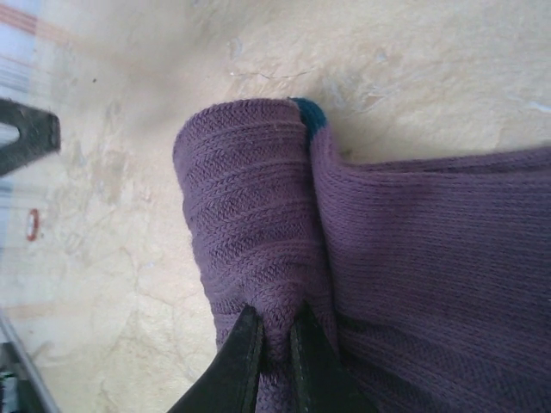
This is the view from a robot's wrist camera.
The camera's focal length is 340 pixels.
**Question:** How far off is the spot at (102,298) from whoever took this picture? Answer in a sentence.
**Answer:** It's 9.7 inches away.

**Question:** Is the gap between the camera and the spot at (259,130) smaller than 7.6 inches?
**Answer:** Yes

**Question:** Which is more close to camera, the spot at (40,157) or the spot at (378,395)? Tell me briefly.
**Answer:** Closer: the spot at (378,395)

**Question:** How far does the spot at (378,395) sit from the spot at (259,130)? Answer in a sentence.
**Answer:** That's roughly 3.2 inches.

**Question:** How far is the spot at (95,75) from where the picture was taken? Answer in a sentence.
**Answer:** It's about 12.4 inches away.

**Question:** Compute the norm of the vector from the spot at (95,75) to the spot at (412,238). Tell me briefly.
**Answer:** About 13.0 inches.

